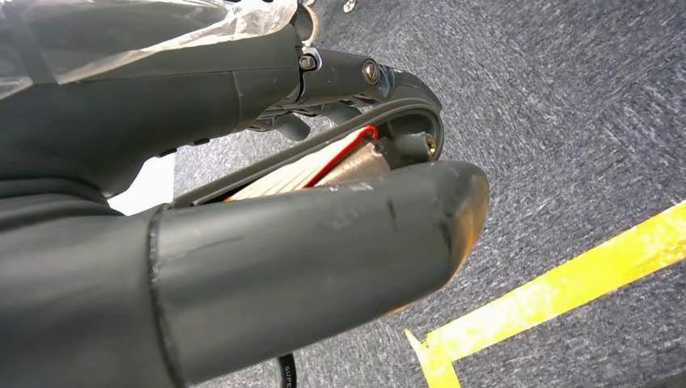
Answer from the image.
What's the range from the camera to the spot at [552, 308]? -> 19 inches.
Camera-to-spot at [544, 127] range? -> 22 inches.
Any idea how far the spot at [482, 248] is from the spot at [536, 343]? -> 6 inches.
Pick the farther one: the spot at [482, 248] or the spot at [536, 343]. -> The spot at [482, 248].
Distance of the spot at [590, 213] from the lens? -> 19 inches.
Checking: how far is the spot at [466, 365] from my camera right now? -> 22 inches.
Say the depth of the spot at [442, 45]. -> 30 inches.
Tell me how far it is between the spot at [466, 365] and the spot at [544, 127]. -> 16 inches.
